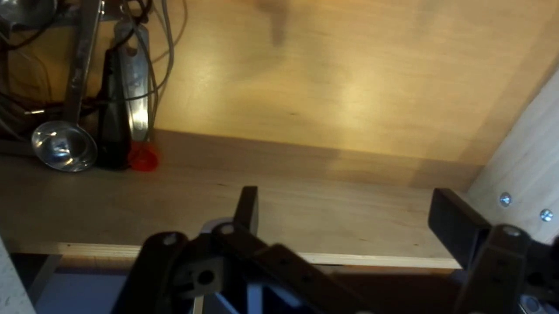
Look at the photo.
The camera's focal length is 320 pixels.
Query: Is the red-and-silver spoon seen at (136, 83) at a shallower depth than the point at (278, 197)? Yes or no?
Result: Yes
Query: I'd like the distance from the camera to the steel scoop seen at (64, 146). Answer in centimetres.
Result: 22.8 centimeters
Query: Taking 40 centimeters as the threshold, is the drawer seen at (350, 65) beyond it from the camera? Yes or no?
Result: No
